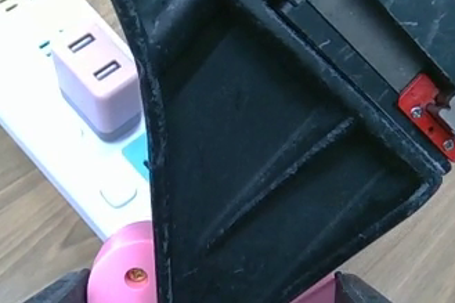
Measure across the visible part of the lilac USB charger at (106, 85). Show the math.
True size: about 5.4 cm
Endpoints: (61, 34), (138, 121)
Size in the image = sqrt((138 - 61)^2 + (121 - 34)^2) = 116 px
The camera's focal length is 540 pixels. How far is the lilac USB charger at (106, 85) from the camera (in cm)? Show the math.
Depth = focal length * true size / size in the image = 540 * 5.4 / 116 = 25.1 cm
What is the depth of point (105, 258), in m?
0.133
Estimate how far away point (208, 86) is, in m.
0.111
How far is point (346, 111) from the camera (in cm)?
10.9
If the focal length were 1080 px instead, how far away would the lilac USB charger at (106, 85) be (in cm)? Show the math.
Depth = focal length * true size / size in the image = 1080 * 5.4 / 116 = 50.3 cm
